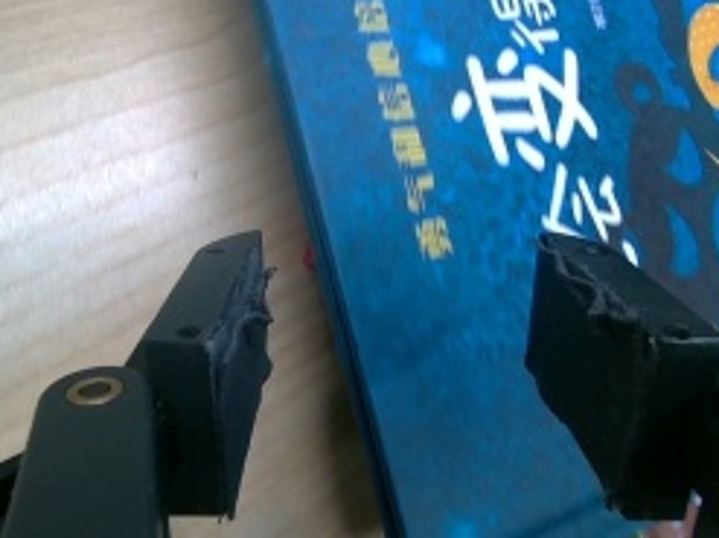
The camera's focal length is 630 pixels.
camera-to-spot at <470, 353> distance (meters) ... 0.13
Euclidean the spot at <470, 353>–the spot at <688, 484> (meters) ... 0.06
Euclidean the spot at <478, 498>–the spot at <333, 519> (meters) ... 0.03
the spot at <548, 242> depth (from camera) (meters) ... 0.10
